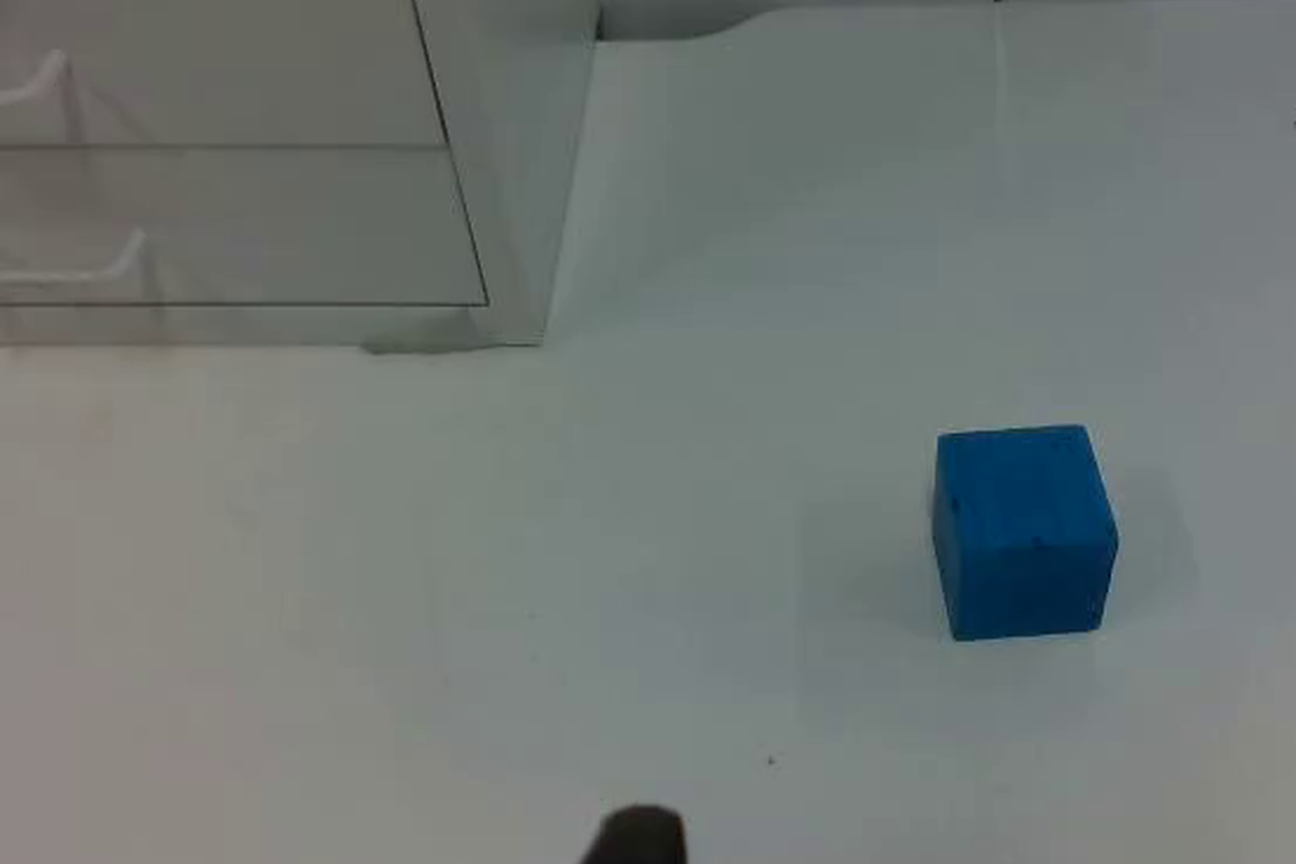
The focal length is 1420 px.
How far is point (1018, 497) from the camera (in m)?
0.443
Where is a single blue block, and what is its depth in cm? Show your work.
Pixel: (1025, 528)
Edge pixels: (1016, 430), (1033, 635)
Apparent size = sqrt((1033 - 1016)**2 + (635 - 430)**2) = 206 px
Physical size ~ 6.7 cm
Distance = focal length * physical size / apparent size = 1420 * 6.7 / 206 = 46.2 cm
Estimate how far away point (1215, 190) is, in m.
0.610
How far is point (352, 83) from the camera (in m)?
0.480
